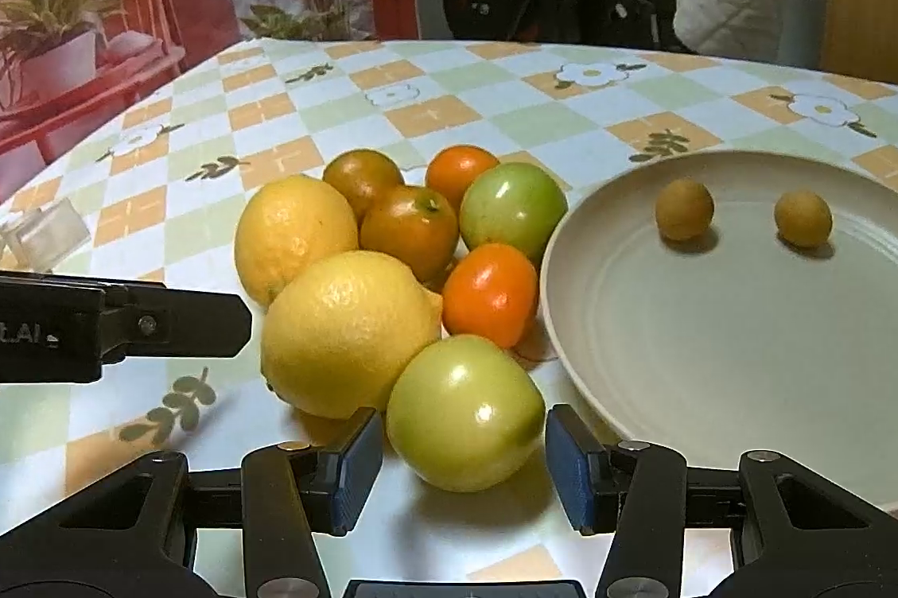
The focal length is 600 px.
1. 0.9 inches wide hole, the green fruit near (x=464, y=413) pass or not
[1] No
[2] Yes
1
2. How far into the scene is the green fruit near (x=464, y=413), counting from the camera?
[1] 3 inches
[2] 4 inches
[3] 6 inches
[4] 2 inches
3
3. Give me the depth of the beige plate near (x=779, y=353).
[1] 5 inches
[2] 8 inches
2
